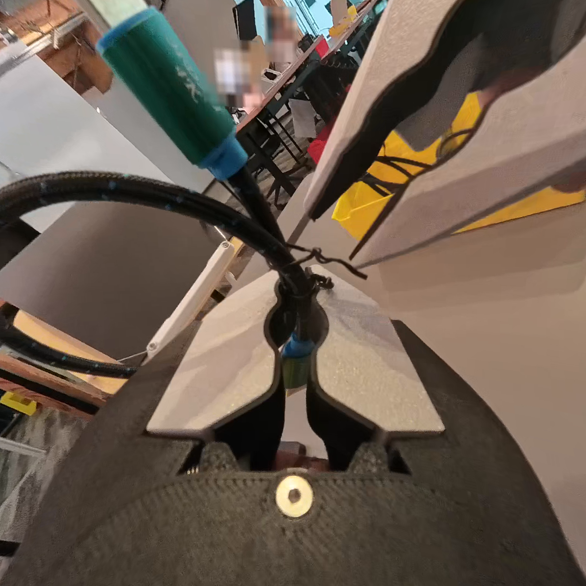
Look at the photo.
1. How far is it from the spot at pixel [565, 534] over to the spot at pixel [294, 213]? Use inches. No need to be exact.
32
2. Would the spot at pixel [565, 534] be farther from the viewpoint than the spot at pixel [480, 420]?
Yes
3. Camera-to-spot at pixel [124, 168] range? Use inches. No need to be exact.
171
